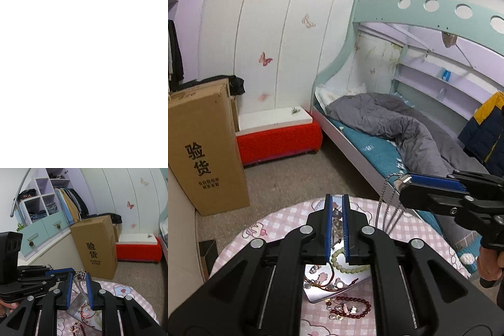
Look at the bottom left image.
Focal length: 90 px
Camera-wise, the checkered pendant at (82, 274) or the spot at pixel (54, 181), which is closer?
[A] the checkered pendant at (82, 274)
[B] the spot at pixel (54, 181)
A
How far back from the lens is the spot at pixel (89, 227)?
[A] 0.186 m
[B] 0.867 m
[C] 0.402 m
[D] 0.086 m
B
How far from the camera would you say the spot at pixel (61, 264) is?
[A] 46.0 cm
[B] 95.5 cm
B
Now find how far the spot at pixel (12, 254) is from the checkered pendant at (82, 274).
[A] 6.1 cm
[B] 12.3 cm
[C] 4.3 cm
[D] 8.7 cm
B
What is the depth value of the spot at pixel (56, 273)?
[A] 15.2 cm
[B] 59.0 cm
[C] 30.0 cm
A
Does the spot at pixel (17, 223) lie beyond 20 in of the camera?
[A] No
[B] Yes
B
